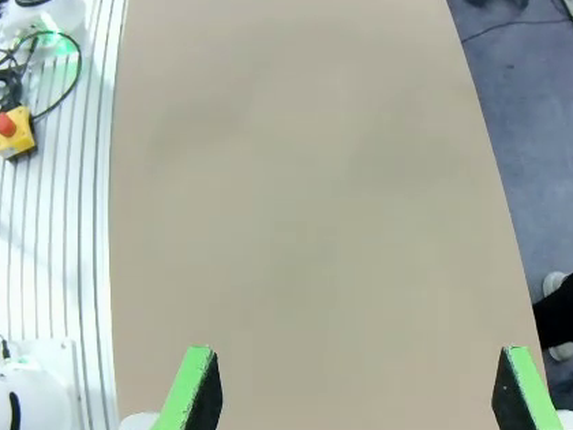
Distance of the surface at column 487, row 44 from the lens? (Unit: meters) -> It's 1.943 meters away.
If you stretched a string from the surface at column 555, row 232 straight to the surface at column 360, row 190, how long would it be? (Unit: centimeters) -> approx 129.2 centimeters
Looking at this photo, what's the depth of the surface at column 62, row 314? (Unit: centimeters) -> Somewhere near 78.5 centimeters.
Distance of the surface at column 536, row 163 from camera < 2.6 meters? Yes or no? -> Yes
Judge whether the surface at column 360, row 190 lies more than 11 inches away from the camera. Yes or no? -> Yes
